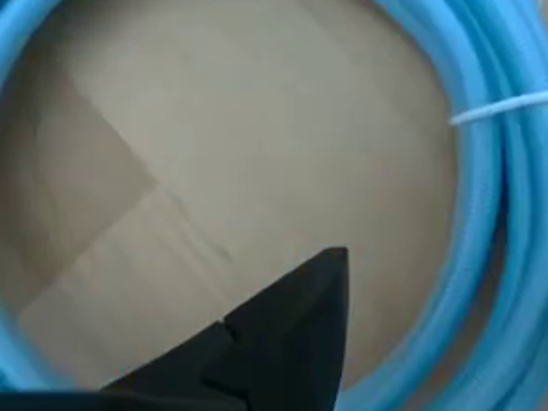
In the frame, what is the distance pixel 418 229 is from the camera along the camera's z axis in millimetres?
118

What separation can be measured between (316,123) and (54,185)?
57mm

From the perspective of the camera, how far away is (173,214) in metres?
0.132

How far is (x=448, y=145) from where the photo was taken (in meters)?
0.116

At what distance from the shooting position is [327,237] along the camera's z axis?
0.404 ft

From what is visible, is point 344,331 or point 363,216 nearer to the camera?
point 344,331

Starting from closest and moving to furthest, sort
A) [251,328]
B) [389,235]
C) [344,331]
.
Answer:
[251,328], [344,331], [389,235]

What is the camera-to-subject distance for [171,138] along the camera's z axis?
0.430 feet

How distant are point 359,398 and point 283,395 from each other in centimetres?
4.6

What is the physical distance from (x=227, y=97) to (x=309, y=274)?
51 mm

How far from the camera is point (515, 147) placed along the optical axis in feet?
0.319

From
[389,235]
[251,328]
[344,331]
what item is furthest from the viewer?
[389,235]

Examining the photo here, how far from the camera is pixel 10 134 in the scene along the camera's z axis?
0.462ft

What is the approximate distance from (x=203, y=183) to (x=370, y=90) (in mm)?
40

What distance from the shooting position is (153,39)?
0.431 feet

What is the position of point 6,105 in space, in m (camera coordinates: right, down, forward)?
(-0.055, -0.022, 0.141)

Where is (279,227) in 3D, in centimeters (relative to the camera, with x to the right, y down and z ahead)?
(0.2, 0.4, 12.6)

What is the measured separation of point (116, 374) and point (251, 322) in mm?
71

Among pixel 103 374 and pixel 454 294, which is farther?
pixel 103 374

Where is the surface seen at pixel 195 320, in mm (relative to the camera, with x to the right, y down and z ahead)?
(-15, 24, 132)

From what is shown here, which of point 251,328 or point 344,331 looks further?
point 344,331

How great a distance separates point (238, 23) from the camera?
0.126m
